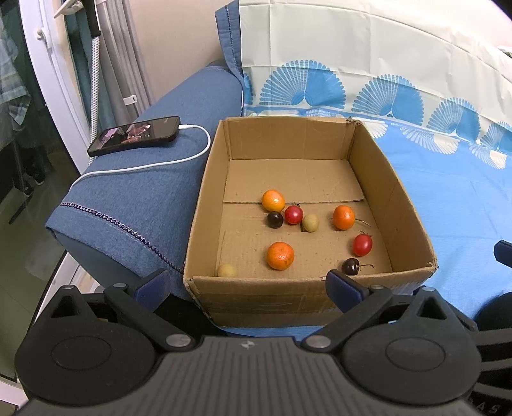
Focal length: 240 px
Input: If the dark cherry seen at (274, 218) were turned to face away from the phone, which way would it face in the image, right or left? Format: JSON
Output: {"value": "right"}
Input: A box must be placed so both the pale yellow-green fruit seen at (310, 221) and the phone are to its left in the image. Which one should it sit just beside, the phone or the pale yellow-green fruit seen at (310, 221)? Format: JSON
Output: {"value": "the pale yellow-green fruit"}
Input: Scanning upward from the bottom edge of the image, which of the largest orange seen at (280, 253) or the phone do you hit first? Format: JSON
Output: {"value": "the largest orange"}
